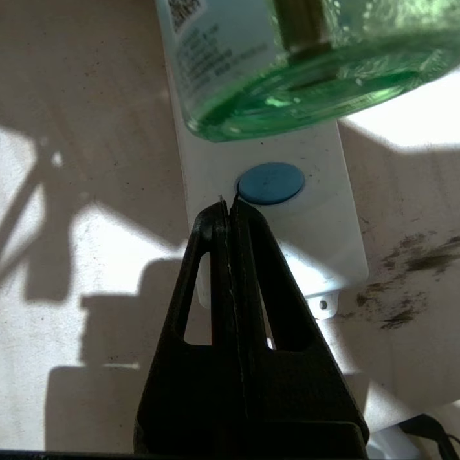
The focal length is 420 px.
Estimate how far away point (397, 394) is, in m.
0.162
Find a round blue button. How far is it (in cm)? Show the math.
Location: (266, 184)
Opposite edges: (237, 183), (304, 183)
Apparent span = 304 - 237 = 67 px
True span: about 2.1 cm
Depth = focal length * true span / apparent span = 420 * 2.1 / 67 = 13.2 cm
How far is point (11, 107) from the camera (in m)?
0.177
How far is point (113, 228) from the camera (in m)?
0.172
